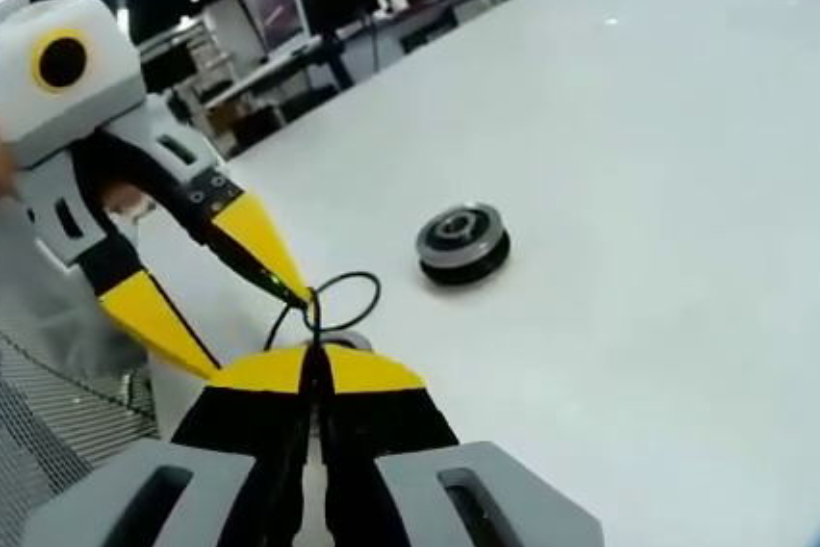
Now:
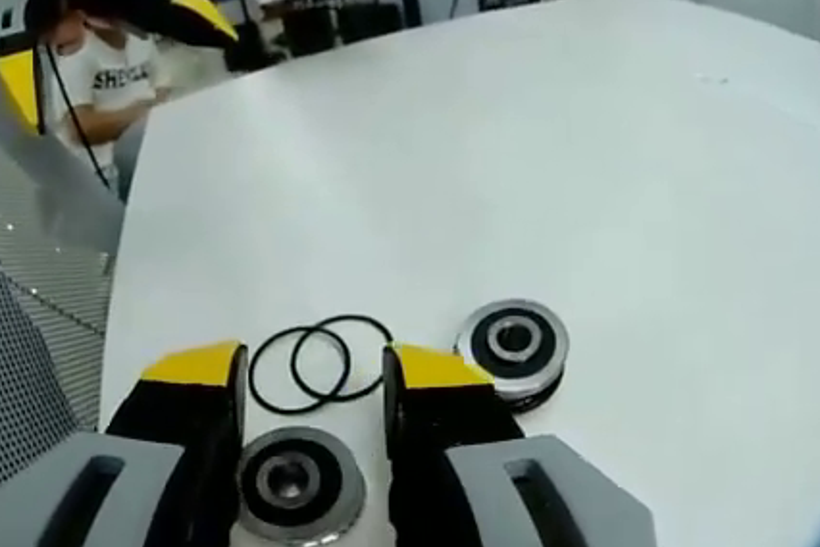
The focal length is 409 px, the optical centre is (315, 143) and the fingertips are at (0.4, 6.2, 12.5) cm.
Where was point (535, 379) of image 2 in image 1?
[479, 243]
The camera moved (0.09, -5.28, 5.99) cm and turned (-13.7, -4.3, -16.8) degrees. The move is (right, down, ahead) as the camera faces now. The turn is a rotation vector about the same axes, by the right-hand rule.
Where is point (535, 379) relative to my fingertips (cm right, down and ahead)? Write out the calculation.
Match in image 1: (479, 243)
Lens distortion: too large to triangulate
Estimated depth ≈ 10.3 cm
Right of the camera ≈ 7.2 cm
Down from the camera ≈ 7.7 cm
From the fingertips = (right, down, depth) - fingertips = (7.2, 7.7, 10.3) - (0.4, 6.2, 12.5) = (6.8, 1.5, -2.2) cm
Between the fingers? no
